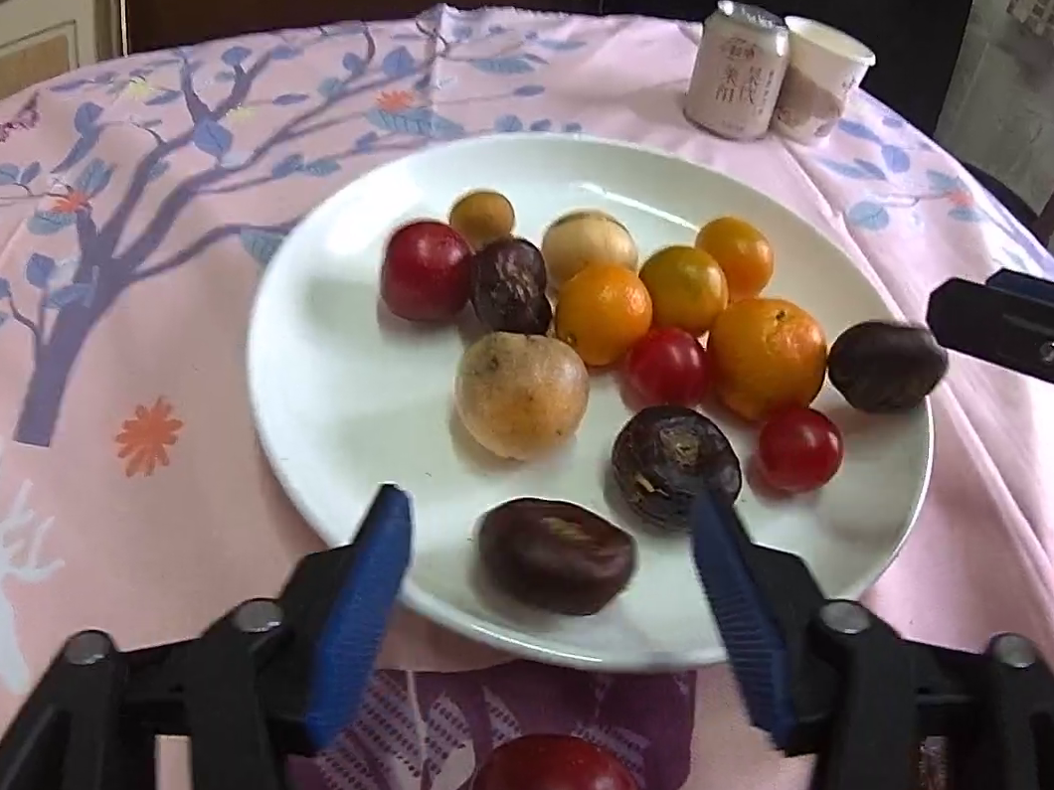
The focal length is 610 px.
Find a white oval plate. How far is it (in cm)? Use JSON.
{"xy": [351, 390], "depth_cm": 20.7}
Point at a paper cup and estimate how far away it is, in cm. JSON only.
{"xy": [832, 63], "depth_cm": 37.0}
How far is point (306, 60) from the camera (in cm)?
41.6
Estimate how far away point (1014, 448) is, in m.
0.230
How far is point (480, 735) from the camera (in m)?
0.145
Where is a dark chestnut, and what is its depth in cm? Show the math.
Position in the image: (556, 555)
Endpoints: (478, 530), (628, 580)
Size in pixels = √((628 - 478)² + (580 - 530)²) = 158 px
Physical size ≈ 4.2 cm
Distance = focal length × physical size / size in pixels = 610 × 4.2 / 158 = 16.2 cm
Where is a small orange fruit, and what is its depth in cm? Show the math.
Position in the image: (606, 305)
Endpoints: (570, 279), (634, 343)
Size in pixels = √((634 - 570)² + (343 - 279)²) = 91 px
Physical size ≈ 3.2 cm
Distance = focal length × physical size / size in pixels = 610 × 3.2 / 91 = 21.5 cm
